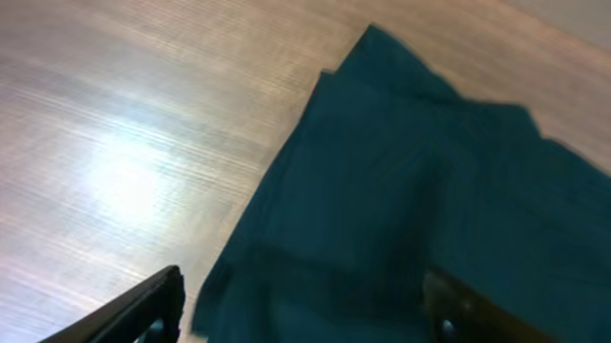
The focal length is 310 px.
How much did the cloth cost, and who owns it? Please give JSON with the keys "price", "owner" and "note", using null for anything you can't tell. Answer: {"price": null, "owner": null, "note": "The photo doesn't show what the cloth cost or who it belongs to."}
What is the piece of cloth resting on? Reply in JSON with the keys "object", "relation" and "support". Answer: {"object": "cloth", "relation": "on", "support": "brown wood-look surface"}
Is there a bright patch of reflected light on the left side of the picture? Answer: Yes, a bright glare shines off the surface on the left.
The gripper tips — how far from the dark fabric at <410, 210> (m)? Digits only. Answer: 0.17
